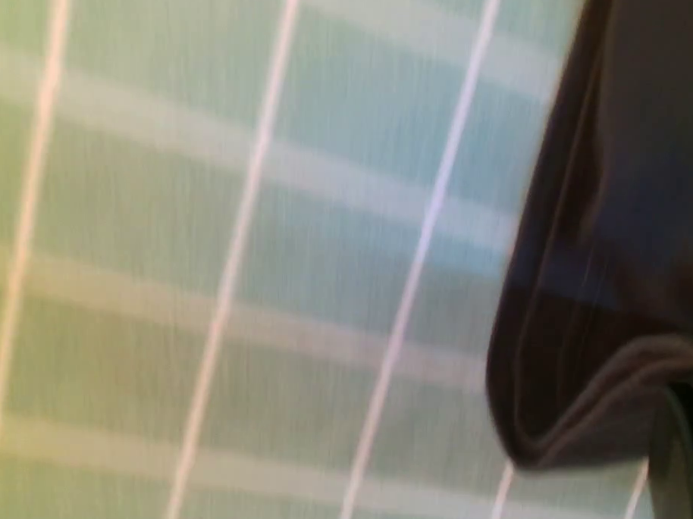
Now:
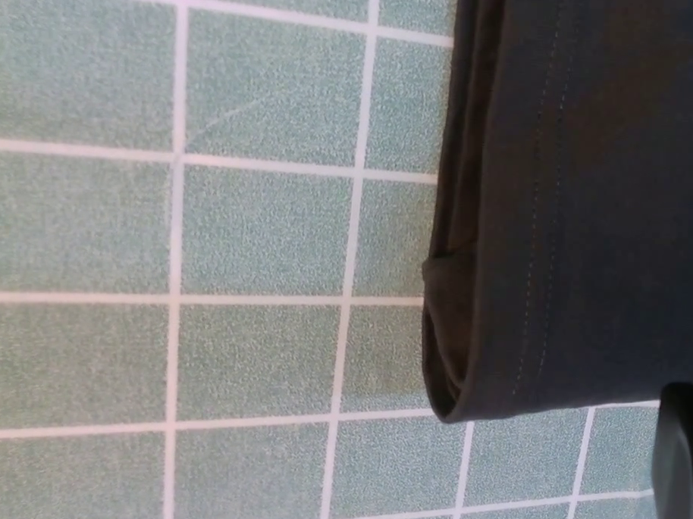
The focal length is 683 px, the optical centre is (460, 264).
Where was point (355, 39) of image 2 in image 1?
out of view
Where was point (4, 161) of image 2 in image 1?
out of view
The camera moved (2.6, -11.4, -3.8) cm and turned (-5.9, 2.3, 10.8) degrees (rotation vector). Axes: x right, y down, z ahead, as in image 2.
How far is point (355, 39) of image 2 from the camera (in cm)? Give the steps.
Same point in image 1: out of view, so can't triangulate
Estimated depth ≈ 18.6 cm
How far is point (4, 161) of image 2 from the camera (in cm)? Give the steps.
Same point in image 1: out of view, so can't triangulate
Estimated depth ≈ 16.7 cm
